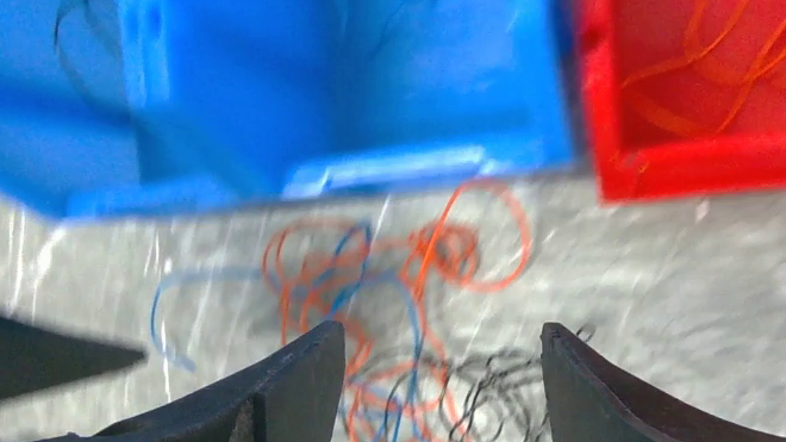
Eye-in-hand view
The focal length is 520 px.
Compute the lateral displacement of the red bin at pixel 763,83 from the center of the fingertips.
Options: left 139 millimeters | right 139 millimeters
right 139 millimeters
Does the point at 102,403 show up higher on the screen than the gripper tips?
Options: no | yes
no
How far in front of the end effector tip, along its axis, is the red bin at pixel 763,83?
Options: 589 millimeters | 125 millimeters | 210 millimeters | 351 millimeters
125 millimeters
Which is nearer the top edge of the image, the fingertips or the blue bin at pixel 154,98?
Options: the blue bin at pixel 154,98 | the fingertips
the blue bin at pixel 154,98
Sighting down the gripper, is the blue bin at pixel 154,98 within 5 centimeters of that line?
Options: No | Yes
No
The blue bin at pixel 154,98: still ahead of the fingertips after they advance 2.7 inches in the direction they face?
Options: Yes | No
Yes
